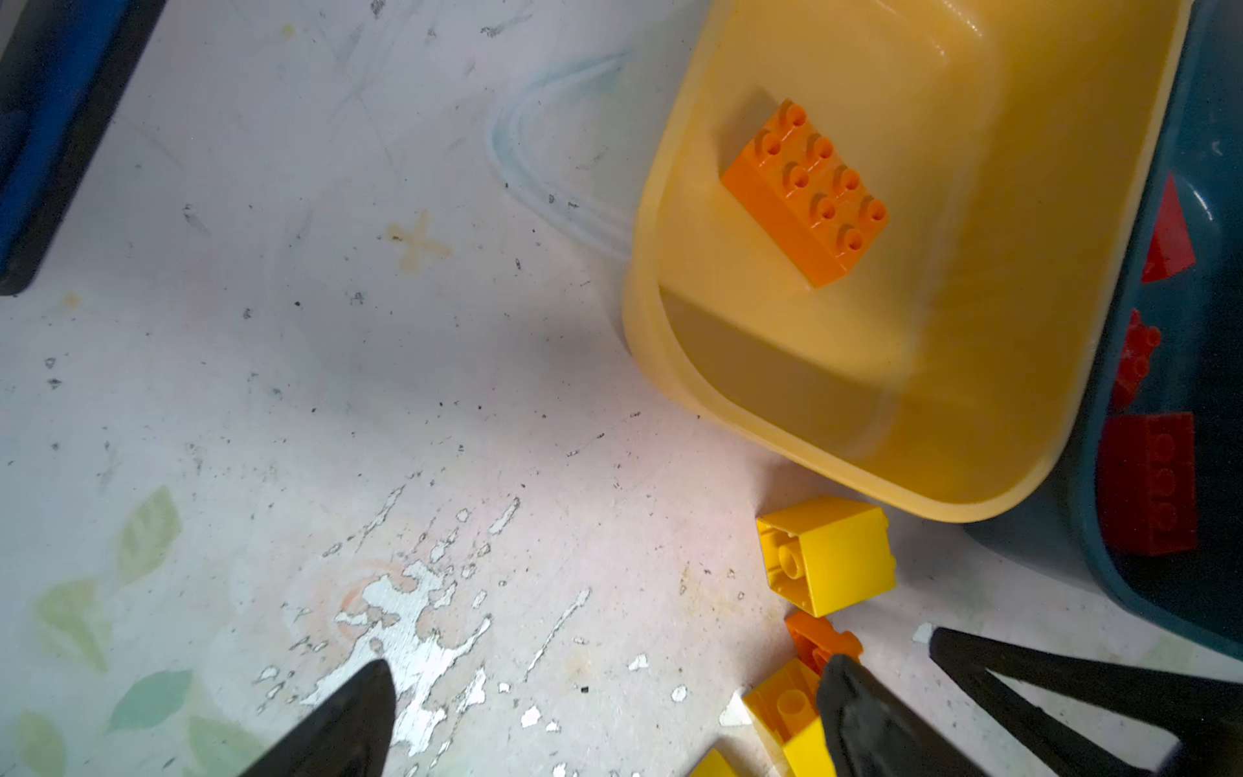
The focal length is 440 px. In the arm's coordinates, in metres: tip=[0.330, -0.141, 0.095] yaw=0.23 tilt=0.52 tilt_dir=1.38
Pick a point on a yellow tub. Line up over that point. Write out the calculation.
Yellow tub: pixel (908, 376)
Spot straight below the gripper: (553, 556)
Offset right in the picture ~ 0.166 m
Offset up in the picture ~ 0.071 m
Picture right, in the arm's axes = (cos(yaw), sin(yaw)) = (cos(0.23), sin(0.23)) = (0.974, 0.228)
Picture up, in the arm's axes = (-sin(yaw), cos(yaw)) = (-0.228, 0.974)
Move = offset right * picture right + offset up * picture up = 0.166 * (0.974, 0.228) + 0.071 * (-0.228, 0.974) = (0.145, 0.107) m
New position = tip + move = (0.330, -0.141) + (0.145, 0.107) = (0.475, -0.034) m
Length of the move = sqrt(0.145**2 + 0.107**2) = 0.180 m
Lined up before moving (within 0.02 m)? 0.180 >= 0.02, so no
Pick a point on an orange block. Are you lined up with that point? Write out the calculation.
Orange block: pixel (792, 182)
Spot straight below the gripper: (553, 556)
Offset right in the picture ~ 0.090 m
Offset up in the picture ~ 0.139 m
Picture right, in the arm's axes = (cos(yaw), sin(yaw)) = (cos(0.23), sin(0.23)) = (0.974, 0.228)
Picture up, in the arm's axes = (-sin(yaw), cos(yaw)) = (-0.228, 0.974)
Move = offset right * picture right + offset up * picture up = 0.090 * (0.974, 0.228) + 0.139 * (-0.228, 0.974) = (0.056, 0.156) m
New position = tip + move = (0.330, -0.141) + (0.056, 0.156) = (0.386, 0.015) m
Length of the move = sqrt(0.056**2 + 0.156**2) = 0.166 m
Lined up (within 0.02 m)? 0.166 >= 0.02, so no
